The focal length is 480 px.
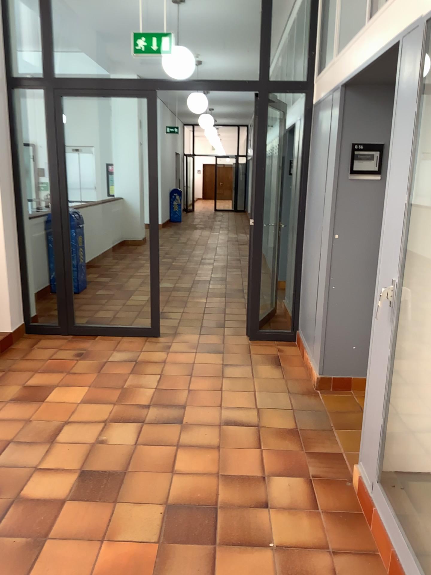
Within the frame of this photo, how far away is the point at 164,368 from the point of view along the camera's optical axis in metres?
3.94

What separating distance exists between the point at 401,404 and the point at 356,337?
128cm

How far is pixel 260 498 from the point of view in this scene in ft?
7.79

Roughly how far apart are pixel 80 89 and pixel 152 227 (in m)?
1.34

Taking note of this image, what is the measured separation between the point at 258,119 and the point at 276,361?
7.05 ft

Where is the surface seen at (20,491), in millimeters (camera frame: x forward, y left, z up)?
(2395, 976, -1058)

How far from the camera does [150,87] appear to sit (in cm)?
415

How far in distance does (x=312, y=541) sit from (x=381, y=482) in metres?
0.48

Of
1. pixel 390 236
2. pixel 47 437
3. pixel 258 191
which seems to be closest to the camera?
pixel 390 236

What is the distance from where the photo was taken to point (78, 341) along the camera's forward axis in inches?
176

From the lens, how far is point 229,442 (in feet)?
9.41

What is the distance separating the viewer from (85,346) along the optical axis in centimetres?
438

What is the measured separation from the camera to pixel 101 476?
252 centimetres

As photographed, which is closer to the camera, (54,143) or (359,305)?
(359,305)

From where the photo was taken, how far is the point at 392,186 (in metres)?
2.05

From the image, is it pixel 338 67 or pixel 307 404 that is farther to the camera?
pixel 307 404

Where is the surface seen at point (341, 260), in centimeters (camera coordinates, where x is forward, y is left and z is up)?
(345, -92, 15)

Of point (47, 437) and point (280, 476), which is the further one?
point (47, 437)

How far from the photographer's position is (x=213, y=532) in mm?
2143

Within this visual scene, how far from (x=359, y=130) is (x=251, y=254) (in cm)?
168

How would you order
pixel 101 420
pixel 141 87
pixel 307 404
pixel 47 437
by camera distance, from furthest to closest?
pixel 141 87 → pixel 307 404 → pixel 101 420 → pixel 47 437

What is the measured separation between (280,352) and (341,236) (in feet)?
4.47

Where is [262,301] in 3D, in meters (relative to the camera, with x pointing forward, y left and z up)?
(4.84, -0.49, -0.20)
